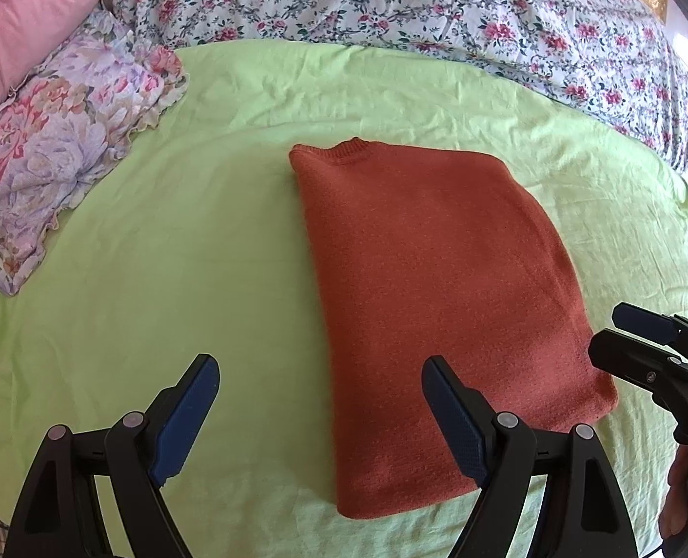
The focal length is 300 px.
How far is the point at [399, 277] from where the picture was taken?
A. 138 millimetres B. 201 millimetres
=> B. 201 millimetres
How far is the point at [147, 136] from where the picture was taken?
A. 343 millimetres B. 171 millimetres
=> A. 343 millimetres
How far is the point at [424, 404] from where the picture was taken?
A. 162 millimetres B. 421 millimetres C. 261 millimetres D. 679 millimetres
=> A. 162 millimetres
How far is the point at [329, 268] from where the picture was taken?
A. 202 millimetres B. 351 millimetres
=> A. 202 millimetres
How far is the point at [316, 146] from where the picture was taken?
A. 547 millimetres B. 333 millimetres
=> B. 333 millimetres
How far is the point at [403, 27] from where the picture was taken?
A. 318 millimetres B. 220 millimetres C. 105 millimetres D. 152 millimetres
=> A. 318 millimetres
